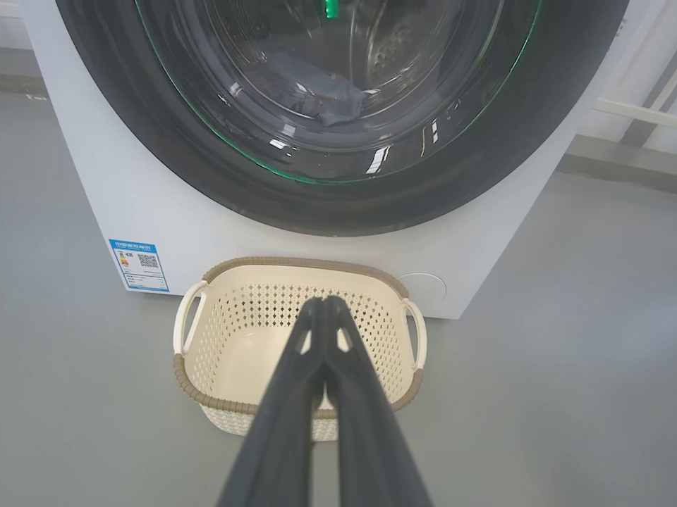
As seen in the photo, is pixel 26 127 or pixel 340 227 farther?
pixel 26 127

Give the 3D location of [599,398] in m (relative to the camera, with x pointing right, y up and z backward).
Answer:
(0.429, -0.239, -0.560)

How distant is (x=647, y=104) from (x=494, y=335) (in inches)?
48.32

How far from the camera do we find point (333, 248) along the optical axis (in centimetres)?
49.8

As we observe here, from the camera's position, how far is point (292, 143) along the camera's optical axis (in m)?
0.382

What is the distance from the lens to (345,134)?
0.388 metres

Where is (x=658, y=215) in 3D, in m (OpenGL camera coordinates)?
(1.047, 0.123, -1.097)

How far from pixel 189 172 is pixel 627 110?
5.011 ft

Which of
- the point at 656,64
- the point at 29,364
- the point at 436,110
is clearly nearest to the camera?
the point at 436,110

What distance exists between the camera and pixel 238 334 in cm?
54.7

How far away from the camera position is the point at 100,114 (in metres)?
0.359

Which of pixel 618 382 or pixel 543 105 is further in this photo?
pixel 618 382

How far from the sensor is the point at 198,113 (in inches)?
13.53

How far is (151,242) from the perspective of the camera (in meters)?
0.484

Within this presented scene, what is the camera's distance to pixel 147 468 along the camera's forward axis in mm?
401

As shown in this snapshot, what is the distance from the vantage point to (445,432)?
0.484 metres

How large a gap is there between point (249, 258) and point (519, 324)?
1.693ft

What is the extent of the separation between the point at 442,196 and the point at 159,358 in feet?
1.499

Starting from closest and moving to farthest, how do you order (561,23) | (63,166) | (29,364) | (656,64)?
(561,23) < (29,364) < (63,166) < (656,64)

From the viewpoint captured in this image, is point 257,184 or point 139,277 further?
point 139,277

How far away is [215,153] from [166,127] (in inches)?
2.08

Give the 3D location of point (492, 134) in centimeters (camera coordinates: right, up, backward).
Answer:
(15.7, 12.1, -34.6)

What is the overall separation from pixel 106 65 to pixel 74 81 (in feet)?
0.257
